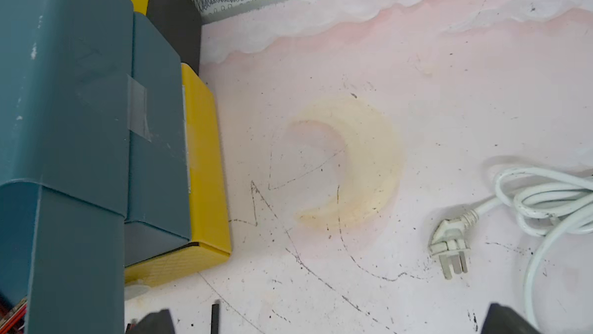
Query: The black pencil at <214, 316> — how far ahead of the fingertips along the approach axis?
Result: 0.159 metres
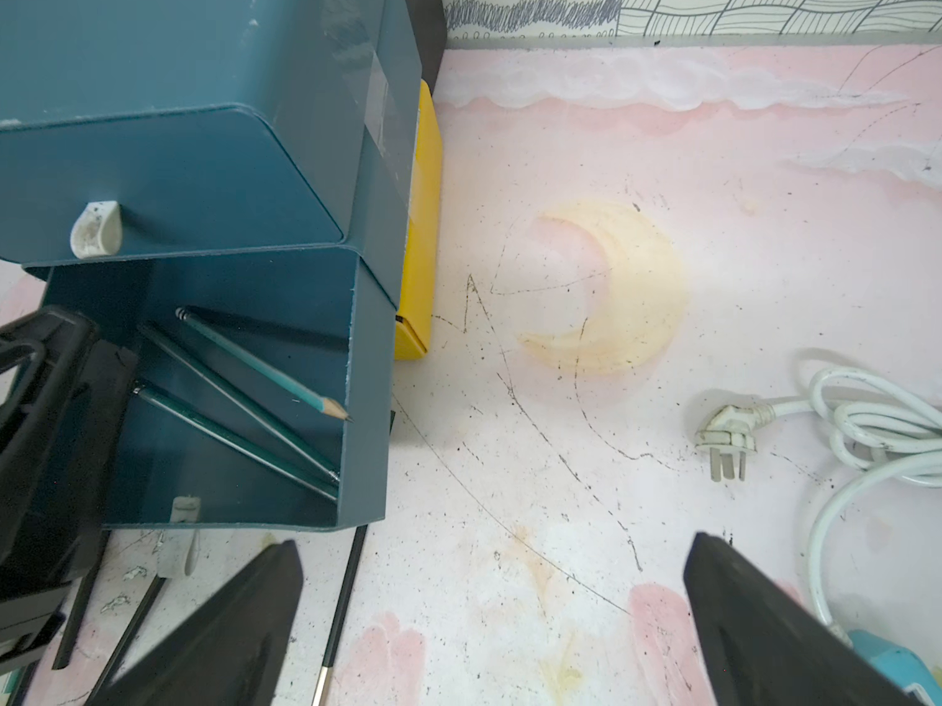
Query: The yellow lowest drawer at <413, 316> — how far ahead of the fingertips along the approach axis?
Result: 0.200 metres
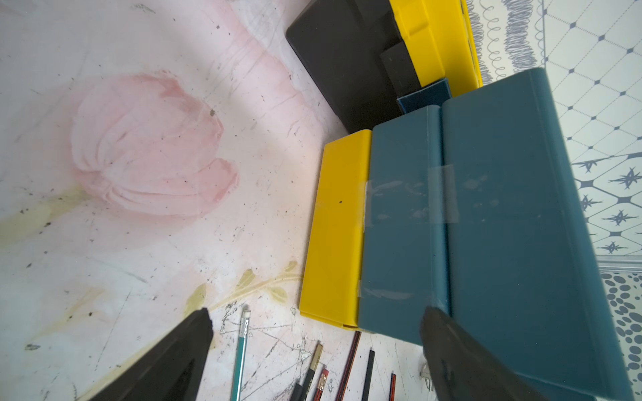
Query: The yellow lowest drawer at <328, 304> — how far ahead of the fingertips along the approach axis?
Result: 0.092 metres
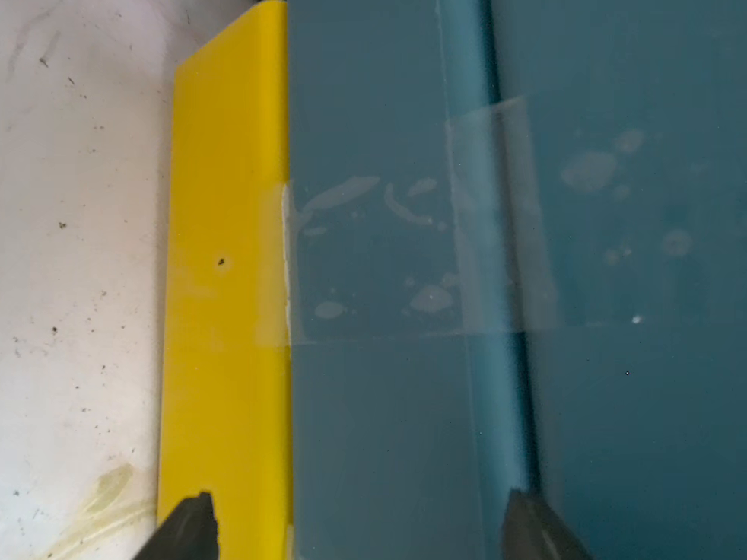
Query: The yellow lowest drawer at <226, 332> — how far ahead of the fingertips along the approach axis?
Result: 0.081 metres
